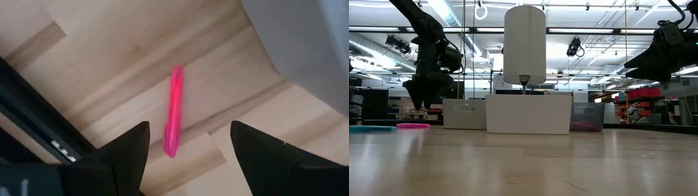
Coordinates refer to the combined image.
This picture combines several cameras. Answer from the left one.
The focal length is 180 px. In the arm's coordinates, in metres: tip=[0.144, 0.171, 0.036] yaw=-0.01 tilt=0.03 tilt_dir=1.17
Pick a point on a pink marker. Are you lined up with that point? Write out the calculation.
Pink marker: pixel (174, 111)
Going straight down, the gripper lands at: (186, 101)
Offset right in the image ≈ -0.012 m
Offset up in the image ≈ -0.007 m
Image right, in the arm's axes = (cos(yaw), sin(yaw)) = (cos(-0.01), sin(-0.01)) = (1.000, -0.010)
Image up, in the arm's axes = (-sin(yaw), cos(yaw)) = (0.010, 1.000)
Move = offset right × image right + offset up × image up = -0.012 × (1.000, -0.010) + (-0.007) × (0.010, 1.000) = (-0.012, -0.007) m
New position = tip + move = (0.144, 0.171) + (-0.012, -0.007) = (0.132, 0.164) m
Length of the move = √((-0.012)² + (-0.007)²) = 0.014 m
Lined up (within 0.02 m)? 0.014 < 0.02, so yes
